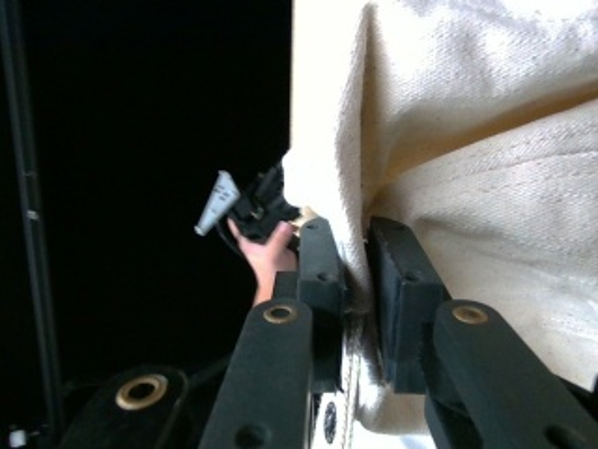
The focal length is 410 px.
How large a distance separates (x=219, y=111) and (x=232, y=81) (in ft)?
0.34

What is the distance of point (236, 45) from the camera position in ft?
4.14

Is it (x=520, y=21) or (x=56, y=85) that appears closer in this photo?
(x=520, y=21)

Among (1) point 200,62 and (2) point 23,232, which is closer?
(2) point 23,232

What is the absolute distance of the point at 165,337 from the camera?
4.501 feet

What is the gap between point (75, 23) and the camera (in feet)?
3.41

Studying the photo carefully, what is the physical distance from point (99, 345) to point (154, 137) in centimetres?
64.9

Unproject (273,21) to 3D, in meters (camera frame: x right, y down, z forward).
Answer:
(-0.080, -0.653, 1.306)

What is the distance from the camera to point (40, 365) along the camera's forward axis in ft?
3.85

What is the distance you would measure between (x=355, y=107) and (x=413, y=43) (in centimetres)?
2.3

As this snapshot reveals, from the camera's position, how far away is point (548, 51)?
9.8cm

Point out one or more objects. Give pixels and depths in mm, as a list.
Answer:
- cream fabric [501, 188]: 111 mm

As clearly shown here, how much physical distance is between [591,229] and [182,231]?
1.28m

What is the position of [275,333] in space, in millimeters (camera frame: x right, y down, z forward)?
(-4, 19, 69)

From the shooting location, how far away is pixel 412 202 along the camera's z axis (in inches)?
4.82

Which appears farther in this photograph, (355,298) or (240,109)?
(240,109)

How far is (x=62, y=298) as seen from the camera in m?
1.16

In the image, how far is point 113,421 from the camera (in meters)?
0.05
